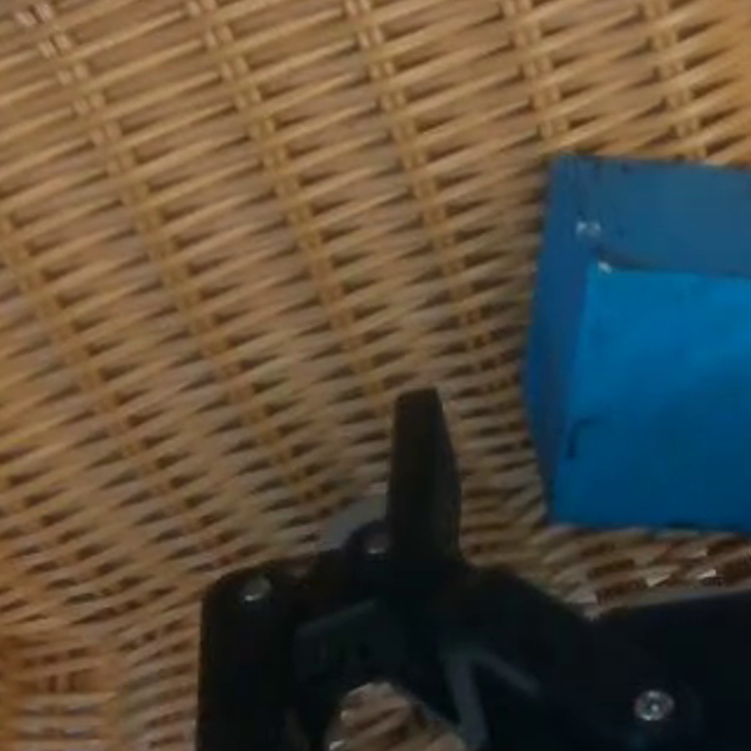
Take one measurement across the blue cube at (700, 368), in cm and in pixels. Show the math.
True size ≈ 6.8 cm
Edge pixels: (689, 528), (716, 169)
Apparent size = sqrt((716 - 689)^2 + (528 - 169)^2) = 360 px
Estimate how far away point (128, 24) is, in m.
0.25
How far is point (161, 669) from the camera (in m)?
0.32
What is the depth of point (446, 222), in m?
0.28
